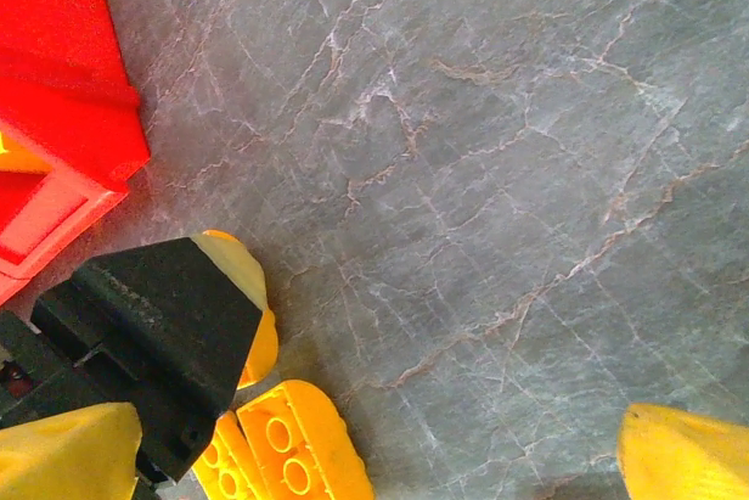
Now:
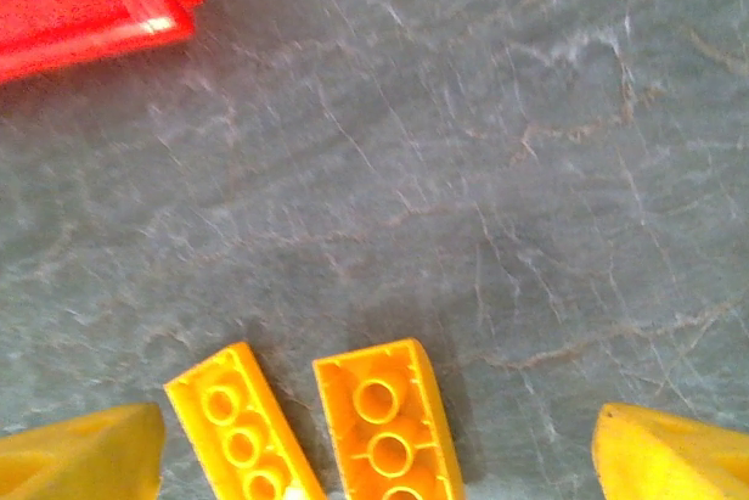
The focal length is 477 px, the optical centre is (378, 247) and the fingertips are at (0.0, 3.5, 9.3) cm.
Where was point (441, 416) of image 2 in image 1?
[339, 439]
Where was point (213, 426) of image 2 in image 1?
[210, 469]
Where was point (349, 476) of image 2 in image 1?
[275, 497]
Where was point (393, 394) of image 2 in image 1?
[287, 427]
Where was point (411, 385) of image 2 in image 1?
[294, 418]
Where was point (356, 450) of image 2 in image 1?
[277, 476]
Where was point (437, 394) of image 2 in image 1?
[338, 421]
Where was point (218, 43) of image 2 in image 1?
[164, 185]
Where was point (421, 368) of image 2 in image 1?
[295, 403]
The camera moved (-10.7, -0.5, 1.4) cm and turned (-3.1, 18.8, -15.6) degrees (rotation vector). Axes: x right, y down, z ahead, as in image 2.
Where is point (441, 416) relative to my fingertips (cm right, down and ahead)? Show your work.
In image 1: (339, 439)
Lens distortion: small
Corrected for the turn = (339, 439) rotated by (3.1, -18.8, 15.6) degrees = (122, 387)
Shift in x = 122 − 441 = -319 px
Pixels from centre = 122 − 378 = -256 px
Depth = (focal length × move right − pixels from centre × move ahead) / shift = (477 × (-10.7) − (-256) × 1.4) / (-319) = (-5103.9 − (-358.4)) / (-319) = -4745.5 / (-319) = 14.9 cm
Right of the camera = (x − centre x) × depth / focal length = (441 − 378) × 14.9 / 477 = 2.0 cm
Down from the camera = (y − centre y) × depth / focal length = (416 − 247) × 14.9 / 477 = 5.3 cm
From the fingertips = (right, down, depth) − fingertips = (2.0, 5.3, 14.9) − (0.0, 3.5, 9.3) = (2.0, 1.8, 5.6) cm
Would closing now pinch that exact spot? no
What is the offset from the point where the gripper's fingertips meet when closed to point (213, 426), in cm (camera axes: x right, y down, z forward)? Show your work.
In image 1: (210, 469)
Lens distortion: small
Corrected for the turn = (210, 469) rotated by (3.1, -18.8, 15.6) degrees = (-55, 396)
Shift in x = -55 − 213 = -268 px
Pixels from centre = -55 − 378 = -433 px
Depth = (focal length × move right − pixels from centre × move ahead) / shift = (477 × (-10.7) − (-433) × 1.4) / (-268) = (-5103.9 − (-606.2)) / (-268) = -4497.7 / (-268) = 16.8 cm
Right of the camera = (x − centre x) × depth / focal length = (213 − 378) × 16.8 / 477 = -5.8 cm
Down from the camera = (y − centre y) × depth / focal length = (426 − 247) × 16.8 / 477 = 6.3 cm
From the fingertips = (right, down, depth) − fingertips = (-5.8, 6.3, 16.8) − (0.0, 3.5, 9.3) = (-5.8, 2.8, 7.5) cm
Would closing now pinch that exact spot? no
